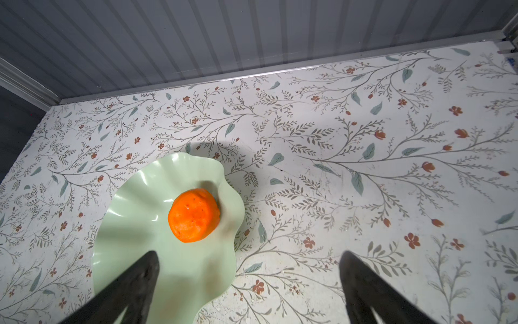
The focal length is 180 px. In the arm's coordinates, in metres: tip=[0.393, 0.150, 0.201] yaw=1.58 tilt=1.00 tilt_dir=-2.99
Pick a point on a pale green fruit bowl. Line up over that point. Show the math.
Pale green fruit bowl: pixel (197, 274)
Going straight down, the gripper lands at: (278, 265)
Error right in the picture ≈ -0.120 m
Error up in the picture ≈ -0.011 m
Picture right, in the arm's axes = (cos(yaw), sin(yaw)) = (cos(1.58), sin(1.58)) = (-0.009, 1.000)
Picture up, in the arm's axes = (-sin(yaw), cos(yaw)) = (-1.000, -0.009)
Move = error right · picture right + error up · picture up = -0.120 · (-0.009, 1.000) + (-0.011) · (-1.000, -0.009) = (0.012, -0.120) m
Goal = tip + move = (0.393, 0.150) + (0.012, -0.120) = (0.405, 0.030) m
Distance to move = √(0.012² + (-0.120)²) = 0.121 m
Lined up to begin with (within 0.02 m)? 0.121 ≥ 0.02, so no
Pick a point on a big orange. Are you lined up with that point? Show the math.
Big orange: pixel (193, 218)
Going straight down, the gripper lands at: (278, 265)
Error right in the picture ≈ -0.105 m
Error up in the picture ≈ 0.052 m
Picture right, in the arm's axes = (cos(yaw), sin(yaw)) = (cos(1.58), sin(1.58)) = (-0.009, 1.000)
Picture up, in the arm's axes = (-sin(yaw), cos(yaw)) = (-1.000, -0.009)
Move = error right · picture right + error up · picture up = -0.105 · (-0.009, 1.000) + 0.052 · (-1.000, -0.009) = (-0.051, -0.105) m
Goal = tip + move = (0.393, 0.150) + (-0.051, -0.105) = (0.342, 0.045) m
Distance to move = √((-0.051)² + (-0.105)²) = 0.117 m
Lined up (within 0.02 m)? 0.117 ≥ 0.02, so no
